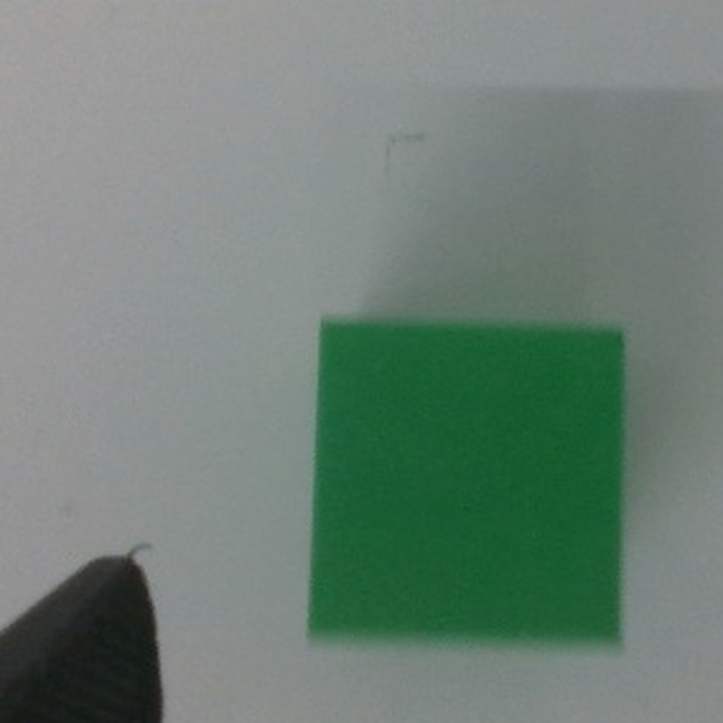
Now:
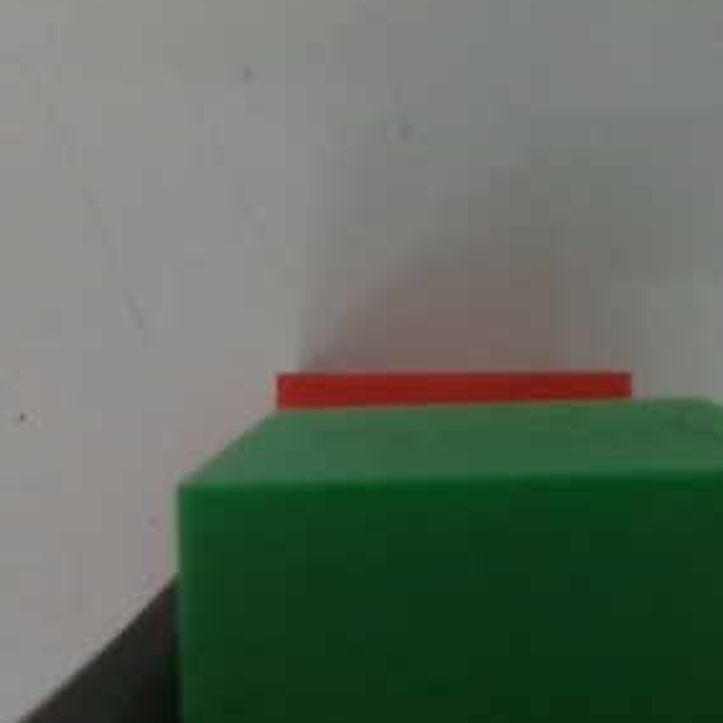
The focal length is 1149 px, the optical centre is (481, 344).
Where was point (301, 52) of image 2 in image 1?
out of view
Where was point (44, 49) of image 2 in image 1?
out of view
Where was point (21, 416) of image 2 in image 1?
out of view
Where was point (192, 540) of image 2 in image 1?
on the gripper
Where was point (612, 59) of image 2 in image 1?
out of view
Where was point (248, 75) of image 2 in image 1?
out of view
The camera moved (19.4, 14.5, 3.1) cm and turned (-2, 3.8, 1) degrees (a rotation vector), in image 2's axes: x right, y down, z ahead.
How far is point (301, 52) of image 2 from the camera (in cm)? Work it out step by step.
Match in image 1: out of view, so can't triangulate
Depth by eye ≈ 20.4 cm
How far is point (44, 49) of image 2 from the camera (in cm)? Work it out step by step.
Match in image 1: out of view, so can't triangulate
Depth by eye ≈ 20.1 cm
